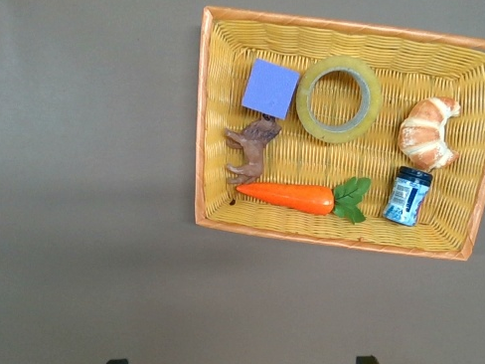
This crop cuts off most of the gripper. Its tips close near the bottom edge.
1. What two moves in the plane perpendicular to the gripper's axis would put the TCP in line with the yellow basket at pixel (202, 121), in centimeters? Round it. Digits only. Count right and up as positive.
(-7, 15)
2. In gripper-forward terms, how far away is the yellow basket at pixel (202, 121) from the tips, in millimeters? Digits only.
358
